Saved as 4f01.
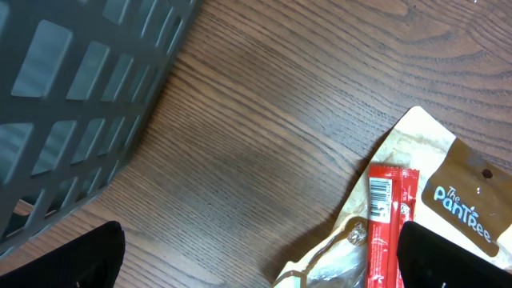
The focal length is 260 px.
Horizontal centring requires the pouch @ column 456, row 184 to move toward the left.
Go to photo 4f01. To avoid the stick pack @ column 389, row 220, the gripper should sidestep left.
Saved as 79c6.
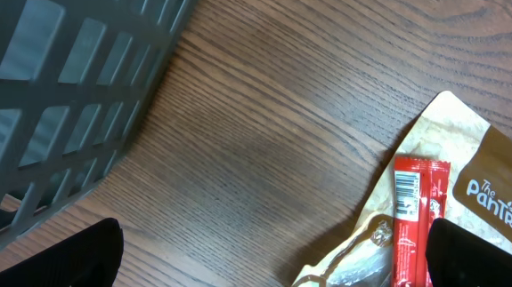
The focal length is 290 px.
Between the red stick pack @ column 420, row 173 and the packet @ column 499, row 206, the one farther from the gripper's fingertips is the packet.
